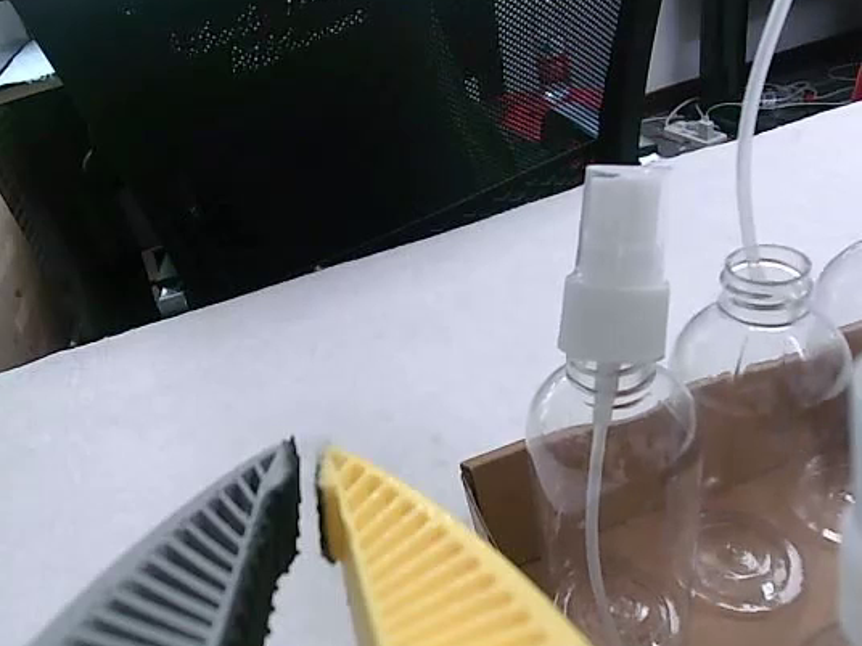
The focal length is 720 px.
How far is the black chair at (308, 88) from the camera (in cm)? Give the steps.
Actual size ≈ 45.2 cm
Edge pixels: (92, 144), (634, 5)
Size in the image = √((634 − 92)² + (144 − 5)²) = 560 px
Depth = focal length × actual size / size in the image = 720 × 45.2 / 560 = 58.1 cm
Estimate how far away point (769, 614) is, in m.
0.222
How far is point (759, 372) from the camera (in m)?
0.184
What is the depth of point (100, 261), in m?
1.774
